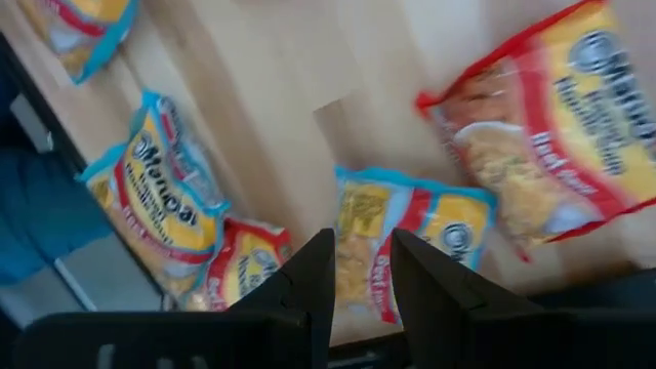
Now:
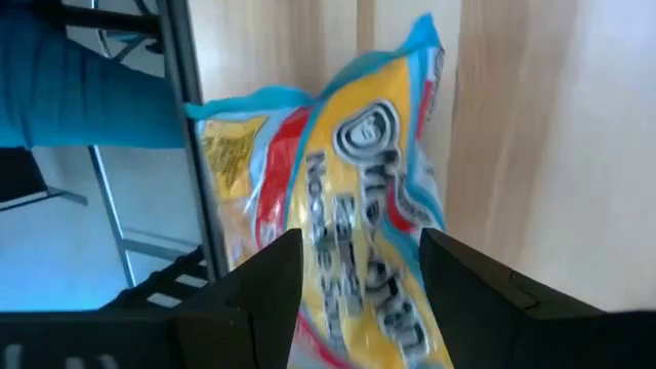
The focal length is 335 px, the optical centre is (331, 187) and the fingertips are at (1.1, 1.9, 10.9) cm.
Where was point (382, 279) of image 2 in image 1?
[175, 204]
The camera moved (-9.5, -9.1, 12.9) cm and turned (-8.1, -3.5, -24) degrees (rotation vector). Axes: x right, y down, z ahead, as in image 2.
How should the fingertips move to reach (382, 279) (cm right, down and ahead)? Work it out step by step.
Match in image 1: (175, 204)
Lens distortion: small
With the camera's turn undone = (175, 204) rotated by (8.1, 3.5, 24) degrees = (213, 98)
Disparity in y = 98 − 279 = -181 px
Pixels from centre = 98 − 187 = -89 px
Depth = (focal length × move down − pixels from centre × move ahead) / disparity = (335 × (-9.1) − (-89) × 12.9) / (-181) = (-3048.5 − (-1148.1)) / (-181) = -1900.4 / (-181) = 10.5 cm
Right of the camera = (x − centre x) × depth / focal length = (382 − 331) × 10.5 / 335 = 1.6 cm
Down from the camera = (y − centre y) × depth / focal length = (279 − 187) × 10.5 / 335 = 2.9 cm
From the fingertips = (right, down, depth) − fingertips = (1.6, 2.9, 10.5) − (1.1, 1.9, 10.9) = (0.5, 1.0, -0.4) cm
If I closed now, would that point be between the fingertips? yes
